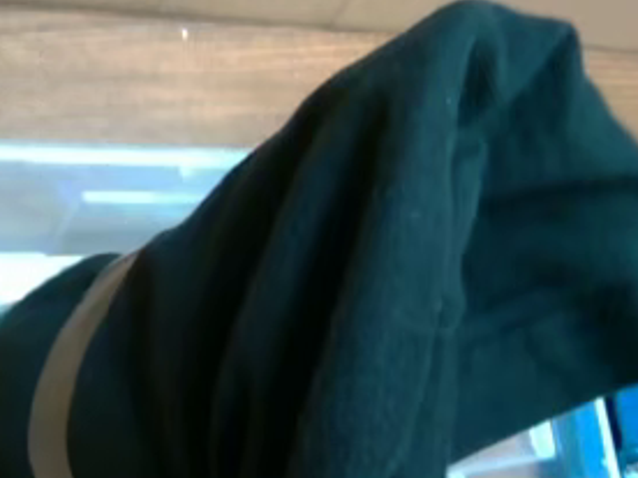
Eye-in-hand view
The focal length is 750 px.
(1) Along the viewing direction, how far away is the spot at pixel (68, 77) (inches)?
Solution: It's 20.7 inches away.
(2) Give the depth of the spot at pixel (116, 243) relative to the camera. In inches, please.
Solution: Approximately 17.8 inches.
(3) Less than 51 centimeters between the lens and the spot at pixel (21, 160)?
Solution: yes
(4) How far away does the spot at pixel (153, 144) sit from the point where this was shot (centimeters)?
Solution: Approximately 53.8 centimeters.
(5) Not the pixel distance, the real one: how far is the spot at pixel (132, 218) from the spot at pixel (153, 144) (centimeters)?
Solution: It comes to 12.4 centimeters.
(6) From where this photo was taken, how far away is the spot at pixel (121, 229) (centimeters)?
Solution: That's 43.7 centimeters.
